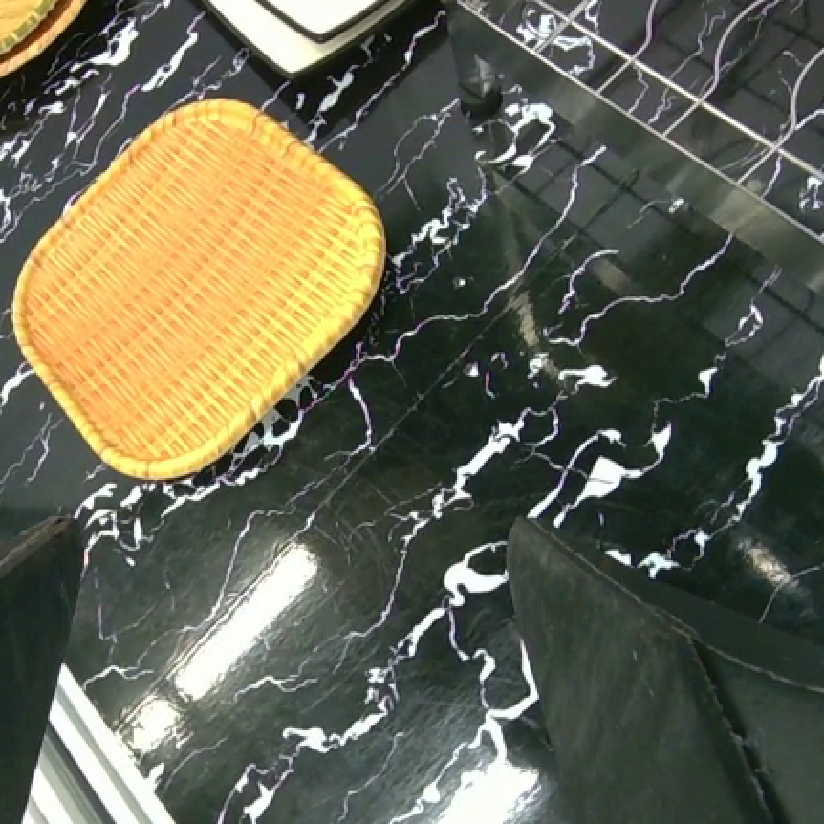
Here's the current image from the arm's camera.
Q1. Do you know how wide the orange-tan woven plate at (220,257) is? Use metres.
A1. Around 0.197 m across.

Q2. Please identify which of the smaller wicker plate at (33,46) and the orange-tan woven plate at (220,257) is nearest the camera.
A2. It's the orange-tan woven plate.

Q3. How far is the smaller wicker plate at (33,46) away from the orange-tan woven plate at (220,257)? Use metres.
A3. It's about 0.244 m.

